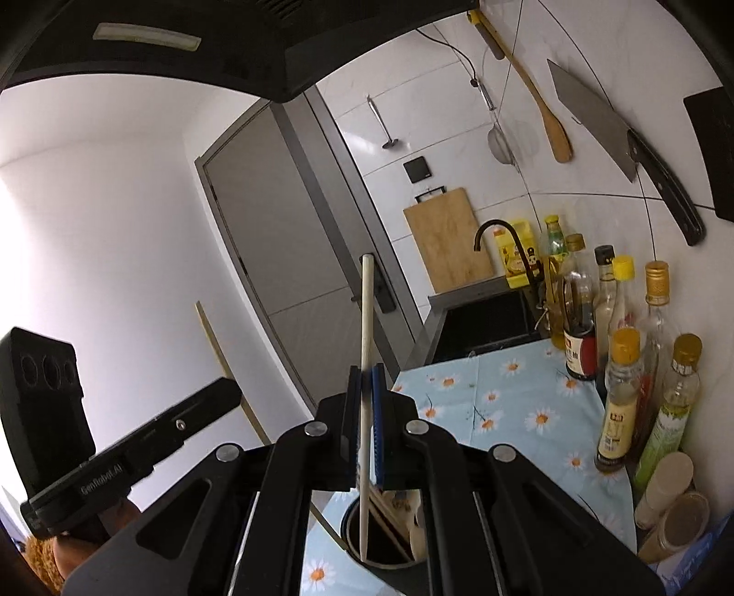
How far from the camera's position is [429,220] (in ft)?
3.40

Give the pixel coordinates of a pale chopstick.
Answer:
(366, 321)

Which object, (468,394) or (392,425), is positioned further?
(468,394)

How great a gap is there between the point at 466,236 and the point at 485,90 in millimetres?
569

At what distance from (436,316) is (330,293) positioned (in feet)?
1.81

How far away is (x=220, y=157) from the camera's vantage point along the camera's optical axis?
1312mm

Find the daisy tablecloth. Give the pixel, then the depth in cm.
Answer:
(514, 404), 44.4 cm

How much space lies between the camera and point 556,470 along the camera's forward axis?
27.0 cm

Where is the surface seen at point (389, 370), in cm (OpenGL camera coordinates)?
(13.0, -33.9, -141.7)

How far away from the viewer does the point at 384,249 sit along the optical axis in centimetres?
118.0

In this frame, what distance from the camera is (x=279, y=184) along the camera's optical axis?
49.26 inches

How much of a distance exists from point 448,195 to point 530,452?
2.974ft

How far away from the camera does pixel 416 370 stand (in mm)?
735

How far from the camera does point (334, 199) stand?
1.18 m

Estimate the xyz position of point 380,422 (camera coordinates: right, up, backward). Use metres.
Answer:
(0.005, -0.037, -0.084)

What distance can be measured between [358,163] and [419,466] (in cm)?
118.6

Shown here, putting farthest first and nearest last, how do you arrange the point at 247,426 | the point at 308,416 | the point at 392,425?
the point at 308,416 → the point at 247,426 → the point at 392,425

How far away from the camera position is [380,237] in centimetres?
116.9

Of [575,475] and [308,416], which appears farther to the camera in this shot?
[308,416]
